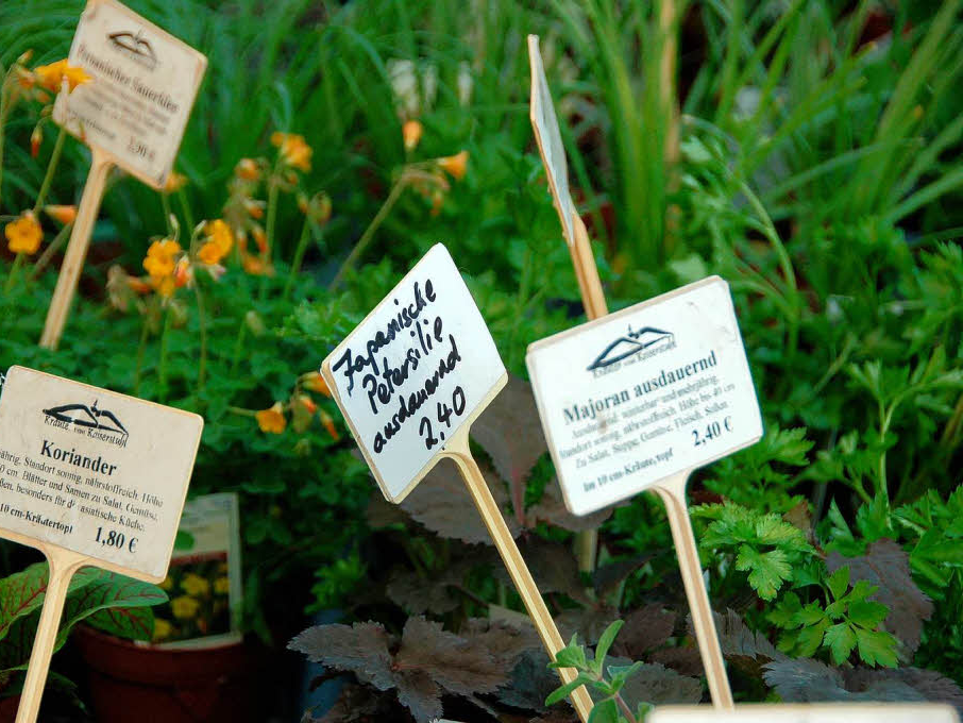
- the small white card at (415, 372) actual length: 8.8 centimetres
- the price tag at (807, 713) vs the small white card at (415, 372) farther: the small white card
- the price tag at (807, 713) length estimate: 9.0 centimetres
